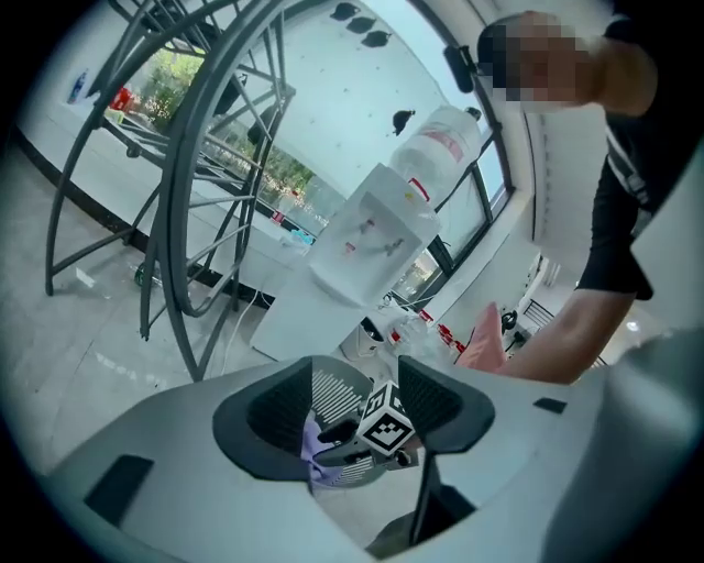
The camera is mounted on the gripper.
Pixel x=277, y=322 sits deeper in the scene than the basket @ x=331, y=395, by 8 cm.
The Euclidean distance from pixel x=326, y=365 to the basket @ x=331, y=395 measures 13 cm.
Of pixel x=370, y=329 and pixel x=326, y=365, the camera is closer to pixel x=326, y=365.
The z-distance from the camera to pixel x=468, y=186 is 124 cm.
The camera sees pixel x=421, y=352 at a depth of 103 cm.
